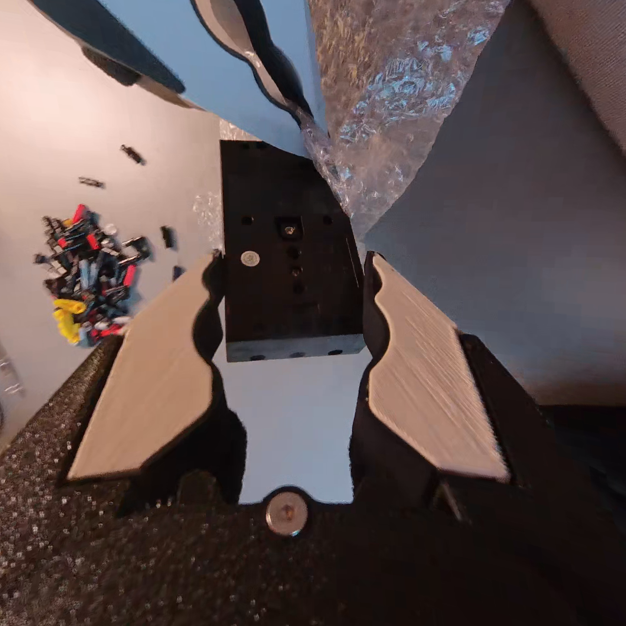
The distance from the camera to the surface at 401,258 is 20.9 cm.
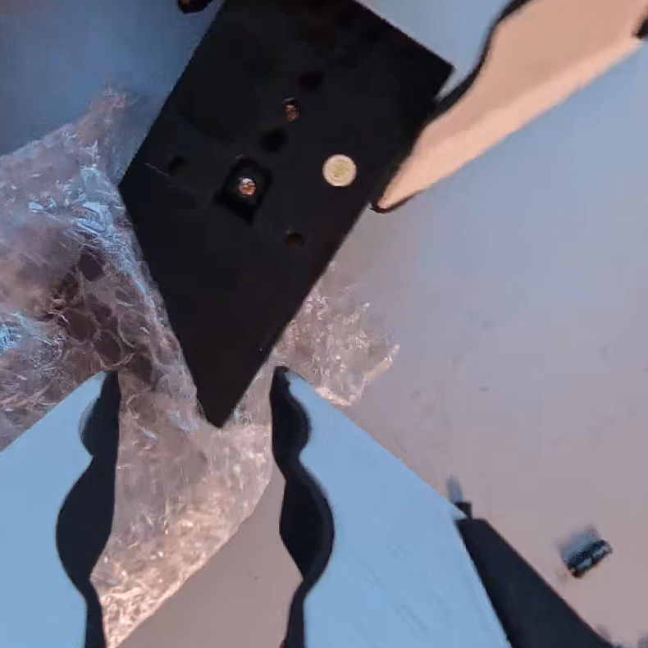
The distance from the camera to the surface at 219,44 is 17.4 cm.
